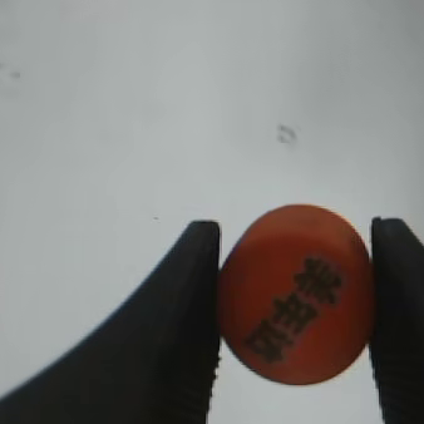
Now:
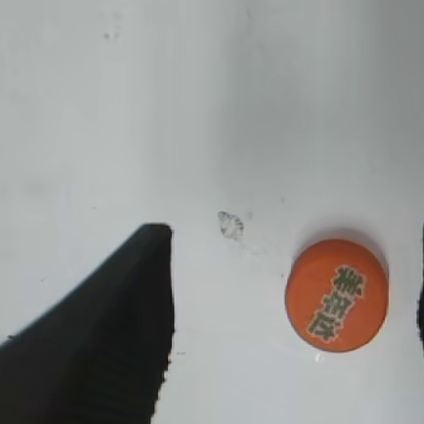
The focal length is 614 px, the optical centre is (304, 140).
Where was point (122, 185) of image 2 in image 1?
[229, 109]
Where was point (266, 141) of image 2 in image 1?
[330, 84]
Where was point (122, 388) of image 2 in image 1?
on the gripper
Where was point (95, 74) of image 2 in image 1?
[218, 33]
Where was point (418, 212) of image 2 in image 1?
out of view
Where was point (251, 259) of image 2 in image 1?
[313, 164]
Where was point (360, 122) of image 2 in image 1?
[394, 75]
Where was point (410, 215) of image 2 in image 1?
[423, 139]
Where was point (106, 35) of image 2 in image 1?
[227, 8]
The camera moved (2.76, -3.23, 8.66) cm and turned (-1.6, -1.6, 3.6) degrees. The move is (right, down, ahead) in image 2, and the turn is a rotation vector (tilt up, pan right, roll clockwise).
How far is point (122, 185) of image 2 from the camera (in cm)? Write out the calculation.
In image 1: (229, 109)
Lens distortion: small
Without the rotation = (229, 109) rotated by (1.6, 1.6, -3.6) degrees = (244, 96)
Parallax in x = 244 - 122 = 122 px
Pixels from centre = 244 - 304 = -60 px
Depth = (focal length × move right - pixels from centre × move ahead) / parallax = (614 × 2.76 - (-60) × 8.66) / 122 = (1694.64 - (-519.6)) / 122 = 2214.24 / 122 = 18.1 cm
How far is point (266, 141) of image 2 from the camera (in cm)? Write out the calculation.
In image 1: (330, 84)
Lens distortion: small
Without the rotation = (330, 84) rotated by (1.6, 1.6, -3.6) degrees = (343, 65)
Parallax in x = 343 - 266 = 77 px
Pixels from centre = 343 - 304 = 39 px
Depth = (focal length × move right - pixels from centre × move ahead) / parallax = (614 × 2.76 - 39 × 8.66) / 77 = (1694.64 - 337.74) / 77 = 1356.9 / 77 = 17.6 cm
